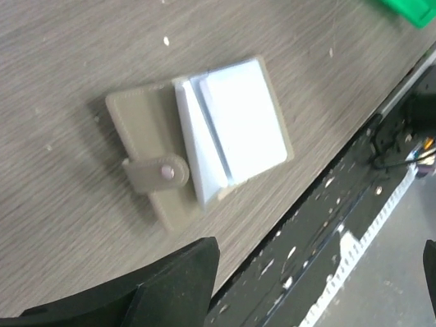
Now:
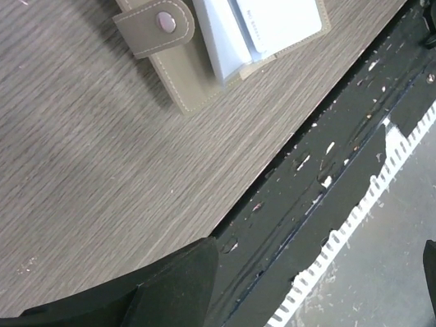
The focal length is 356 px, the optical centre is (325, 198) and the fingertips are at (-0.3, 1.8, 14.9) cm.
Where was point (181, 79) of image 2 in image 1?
[169, 205]
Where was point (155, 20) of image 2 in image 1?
[159, 171]
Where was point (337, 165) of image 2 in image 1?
[298, 267]
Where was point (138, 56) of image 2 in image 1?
[139, 192]
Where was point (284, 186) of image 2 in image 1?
[249, 288]
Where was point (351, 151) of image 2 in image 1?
[310, 254]
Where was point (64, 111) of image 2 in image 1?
[63, 230]
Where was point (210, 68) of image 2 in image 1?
[194, 195]
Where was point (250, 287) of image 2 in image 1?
out of view
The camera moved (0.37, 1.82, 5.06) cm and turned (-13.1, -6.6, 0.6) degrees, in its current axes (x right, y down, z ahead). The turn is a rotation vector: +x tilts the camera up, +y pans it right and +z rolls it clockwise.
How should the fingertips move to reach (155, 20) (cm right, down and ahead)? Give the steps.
Match in image 1: (159, 171)
Lens distortion: small
Corrected for the turn = (159, 171) rotated by (13.1, 6.6, -0.6) degrees = (200, 91)
Parallax in y = 91 - 20 = 71 px
Pixels from centre = 91 - 198 = -107 px
Depth = (focal length × move down - pixels from centre × move ahead) / parallax = (356 × 1.82 - (-107) × 5.06) / 71 = (647.92 - (-541.42)) / 71 = 1189.34 / 71 = 16.8 cm
Right of the camera = (x - centre x) × depth / focal length = (155 - 325) × 16.8 / 356 = -8.0 cm
Down from the camera = (y - centre y) × depth / focal length = (20 - 198) × 16.8 / 356 = -8.4 cm
From the fingertips = (right, down, depth) - fingertips = (-8.0, -8.4, 16.8) - (-0.3, 1.8, 14.9) = (-7.7, -10.2, 1.9) cm
Between the fingers? no
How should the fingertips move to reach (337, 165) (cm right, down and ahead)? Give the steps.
Match in image 1: (298, 267)
Lens distortion: small
Corrected for the turn = (298, 267) rotated by (13.1, 6.6, -0.6) degrees = (340, 185)
Parallax in y = 185 - 165 = 20 px
Pixels from centre = 185 - 198 = -13 px
Depth = (focal length × move down - pixels from centre × move ahead) / parallax = (356 × 1.82 - (-13) × 5.06) / 20 = (647.92 - (-65.78)) / 20 = 713.7 / 20 = 35.7 cm
Right of the camera = (x - centre x) × depth / focal length = (337 - 325) × 35.7 / 356 = 1.2 cm
Down from the camera = (y - centre y) × depth / focal length = (165 - 198) × 35.7 / 356 = -3.3 cm
From the fingertips = (right, down, depth) - fingertips = (1.2, -3.3, 35.7) - (-0.3, 1.8, 14.9) = (1.5, -5.1, 20.8) cm
Between the fingers? no
